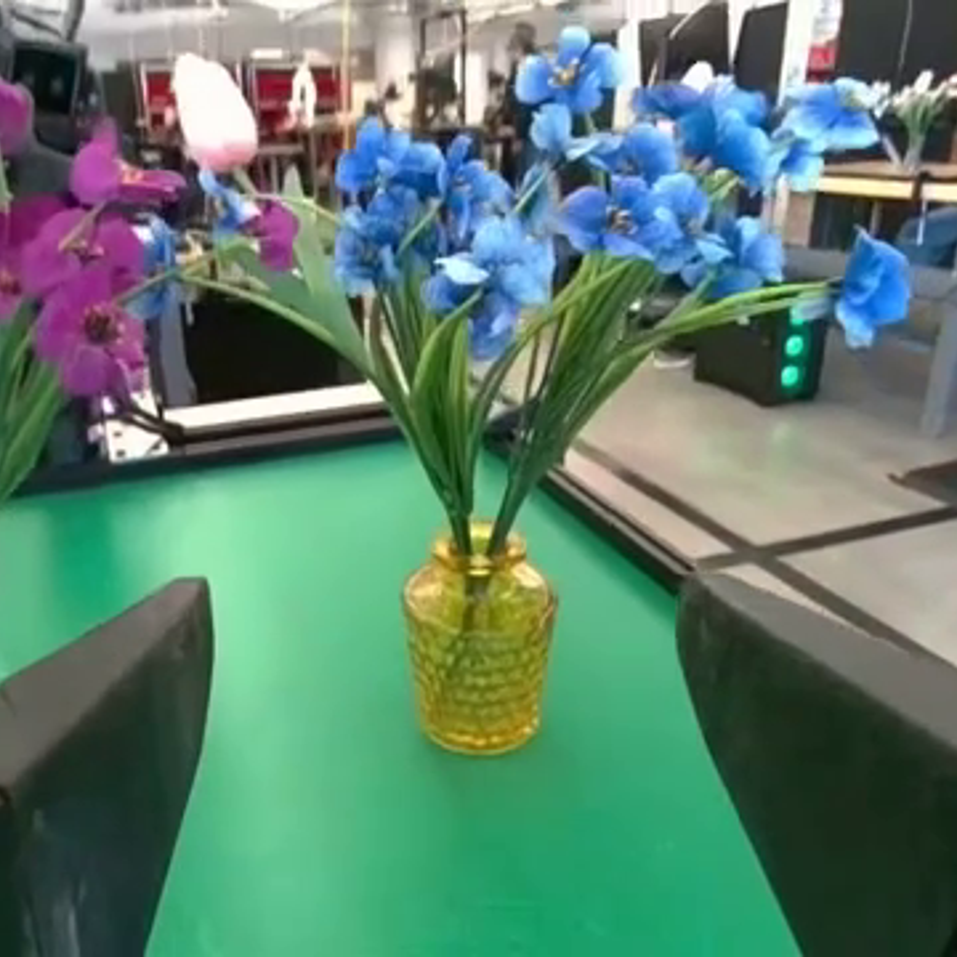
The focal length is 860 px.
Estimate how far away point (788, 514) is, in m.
2.40
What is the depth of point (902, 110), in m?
2.90
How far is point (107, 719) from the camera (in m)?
0.07
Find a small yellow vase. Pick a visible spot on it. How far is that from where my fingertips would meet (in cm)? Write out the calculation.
Where the fingertips would meet: pixel (436, 619), depth ≈ 10.9 cm
Small yellow vase: pixel (477, 639), depth ≈ 38.8 cm
Ahead = object depth − fingertip depth = 38.8 − 10.9 = 27.9 cm
Right of the fingertips ≈ 4.5 cm
Down from the fingertips ≈ 5.6 cm
Distance = √(ahead² + right² + down²) = √(27.9² + 4.5² + 5.6²) = 28.8 cm
